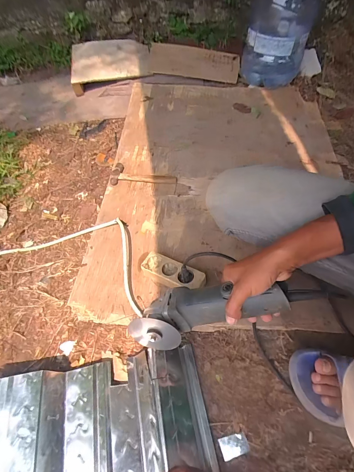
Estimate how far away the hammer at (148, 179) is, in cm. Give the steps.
Opposite edges: (109, 179), (177, 177)
True span parallel to the image plane ≈ 22.9 cm
Apparent span = √((177 − 109)² + (179 − 177)²) = 68 px
Focal length ≈ 270 px
Depth = focal length × true span ÷ apparent span = 270 × 22.9 ÷ 68 = 90.9 cm
